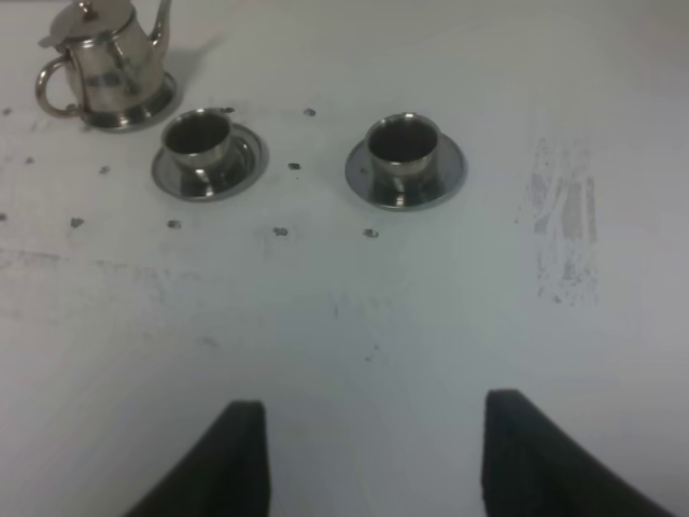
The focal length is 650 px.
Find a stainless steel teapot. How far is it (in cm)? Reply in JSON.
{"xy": [121, 85], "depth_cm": 57.3}
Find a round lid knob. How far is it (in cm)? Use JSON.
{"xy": [84, 18], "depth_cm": 54.9}
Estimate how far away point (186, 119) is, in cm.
54.1
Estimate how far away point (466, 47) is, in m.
0.634
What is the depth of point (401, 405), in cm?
39.5
